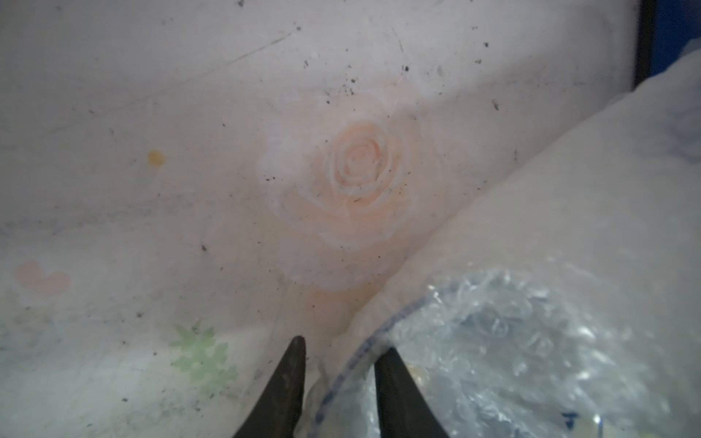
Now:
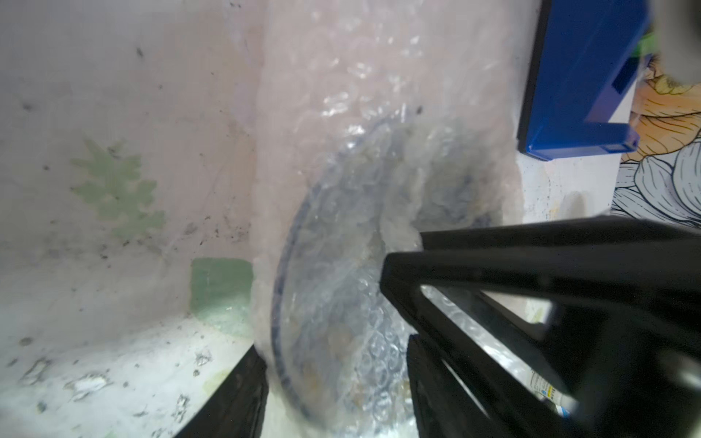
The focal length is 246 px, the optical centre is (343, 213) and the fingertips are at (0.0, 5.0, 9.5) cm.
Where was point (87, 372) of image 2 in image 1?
out of view
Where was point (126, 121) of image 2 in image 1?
[201, 304]
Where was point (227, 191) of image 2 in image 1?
[283, 335]
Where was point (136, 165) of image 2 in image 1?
[211, 335]
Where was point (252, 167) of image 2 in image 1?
[304, 304]
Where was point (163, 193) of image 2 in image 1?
[233, 350]
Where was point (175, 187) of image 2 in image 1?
[241, 343]
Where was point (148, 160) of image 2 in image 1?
[219, 328]
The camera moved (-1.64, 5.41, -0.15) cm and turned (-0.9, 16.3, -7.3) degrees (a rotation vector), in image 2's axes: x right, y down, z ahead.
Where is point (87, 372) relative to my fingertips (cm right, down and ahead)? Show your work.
In image 1: out of view, so can't triangulate
Estimated depth ≈ 8.9 cm
Right of the camera ≈ -9.4 cm
Down from the camera ≈ 5.5 cm
From the fingertips = (right, down, depth) - fingertips = (-9.4, 5.5, 8.9) - (0.0, 5.0, 9.5) = (-9.4, 0.5, -0.6) cm
Between the fingers? no
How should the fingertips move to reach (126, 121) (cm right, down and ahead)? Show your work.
In image 1: (201, 304)
Lens distortion: small
Without the rotation = (201, 304) rotated by (0.9, -16.3, 7.3) degrees = (73, 294)
Shift in y = 294 - 121 = 173 px
Pixels from centre = 294 - 213 = 81 px
Depth = (focal length × move down - pixels from centre × move ahead) / shift = (246 × 5.41 - 81 × (-0.15)) / 173 = (1330.86 - (-12.15)) / 173 = 1343.01 / 173 = 7.8 cm
Right of the camera ≈ -6.9 cm
Down from the camera ≈ -2.7 cm
From the fingertips = (right, down, depth) - fingertips = (-6.9, -2.7, 7.8) - (0.0, 5.0, 9.5) = (-6.9, -7.7, -1.7) cm
Between the fingers? no
